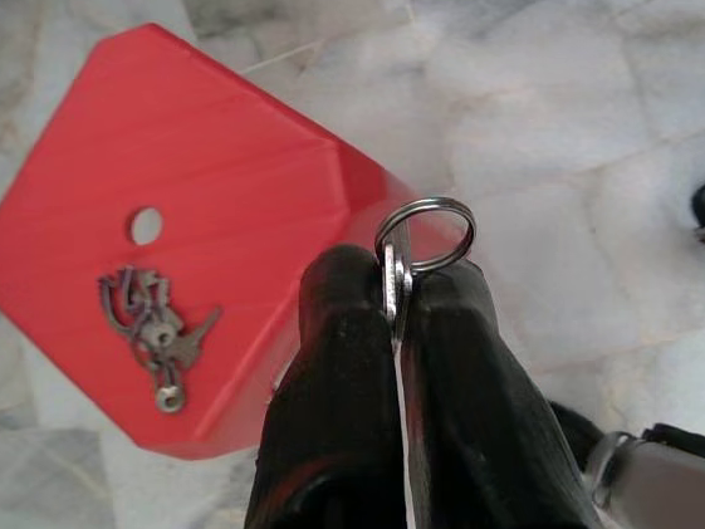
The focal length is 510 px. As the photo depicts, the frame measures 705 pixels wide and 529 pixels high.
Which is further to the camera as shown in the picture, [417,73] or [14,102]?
[14,102]

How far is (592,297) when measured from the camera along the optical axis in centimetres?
71.2

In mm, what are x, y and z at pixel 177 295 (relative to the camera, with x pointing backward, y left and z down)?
(-380, 129, 23)

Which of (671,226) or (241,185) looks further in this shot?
(671,226)

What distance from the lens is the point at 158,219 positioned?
0.398 meters

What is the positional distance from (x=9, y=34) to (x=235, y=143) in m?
0.993

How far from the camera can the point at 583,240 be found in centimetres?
72.2

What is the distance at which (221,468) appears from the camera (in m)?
0.852

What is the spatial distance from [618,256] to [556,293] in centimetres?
9.8

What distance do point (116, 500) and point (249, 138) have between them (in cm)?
80.5

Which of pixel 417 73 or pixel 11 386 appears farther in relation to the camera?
pixel 11 386

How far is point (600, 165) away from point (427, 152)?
0.249 meters

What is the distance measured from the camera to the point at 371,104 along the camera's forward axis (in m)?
0.830

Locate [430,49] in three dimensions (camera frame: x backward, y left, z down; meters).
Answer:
(-0.810, -0.124, -0.342)

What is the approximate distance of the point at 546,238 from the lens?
2.415 feet

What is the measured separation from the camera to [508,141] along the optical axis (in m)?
0.764

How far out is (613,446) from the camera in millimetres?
514
